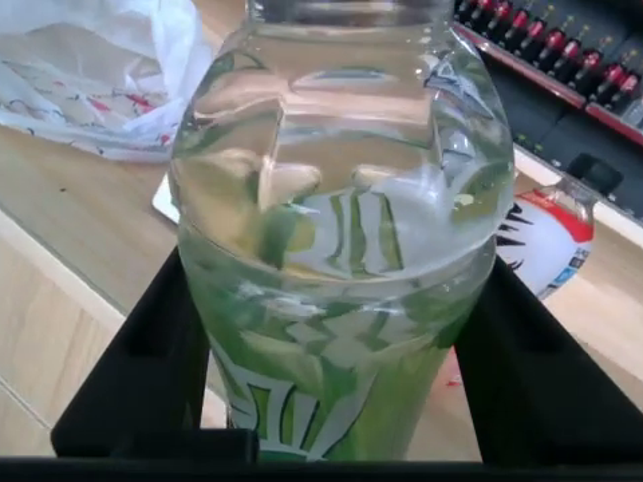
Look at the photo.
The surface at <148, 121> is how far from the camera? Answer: Approx. 17.5 in
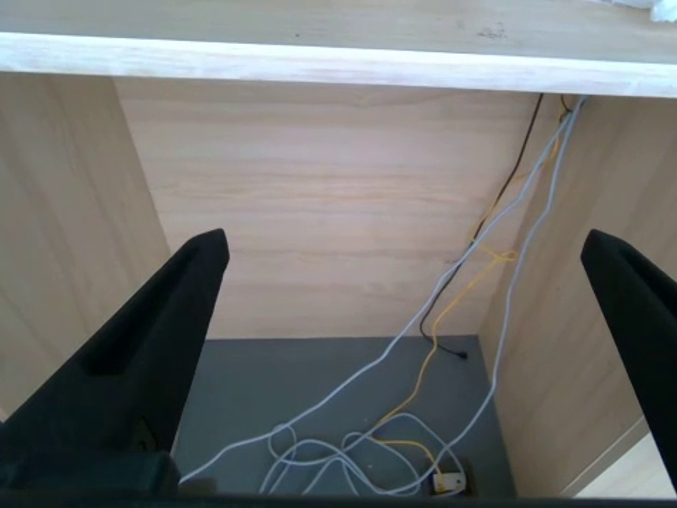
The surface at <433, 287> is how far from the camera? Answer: Approx. 42.1 in
